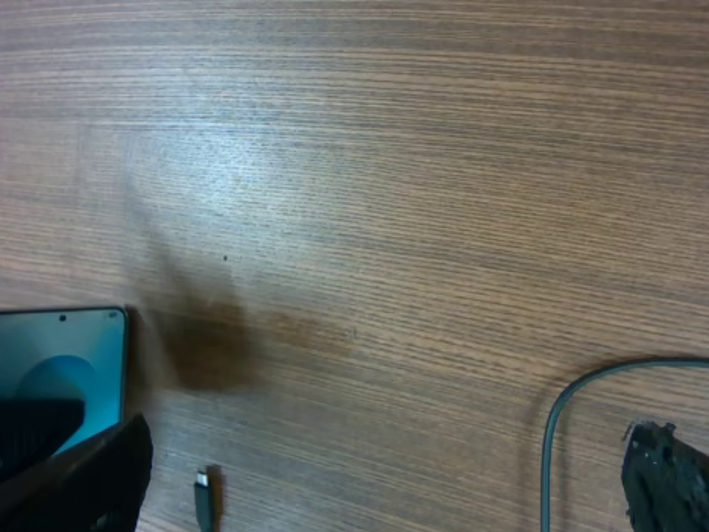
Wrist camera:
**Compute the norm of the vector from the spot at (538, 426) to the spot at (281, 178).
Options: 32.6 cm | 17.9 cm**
17.9 cm

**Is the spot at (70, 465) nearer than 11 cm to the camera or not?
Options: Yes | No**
Yes

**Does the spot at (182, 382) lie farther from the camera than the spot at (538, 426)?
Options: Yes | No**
Yes

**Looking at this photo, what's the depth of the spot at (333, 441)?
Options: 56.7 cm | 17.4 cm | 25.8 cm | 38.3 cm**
25.8 cm

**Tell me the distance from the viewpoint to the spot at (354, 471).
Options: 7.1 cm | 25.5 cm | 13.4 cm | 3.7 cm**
25.5 cm

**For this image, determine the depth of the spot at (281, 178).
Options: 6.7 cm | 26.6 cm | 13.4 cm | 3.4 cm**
26.6 cm

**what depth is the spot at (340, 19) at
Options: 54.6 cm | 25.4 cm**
25.4 cm

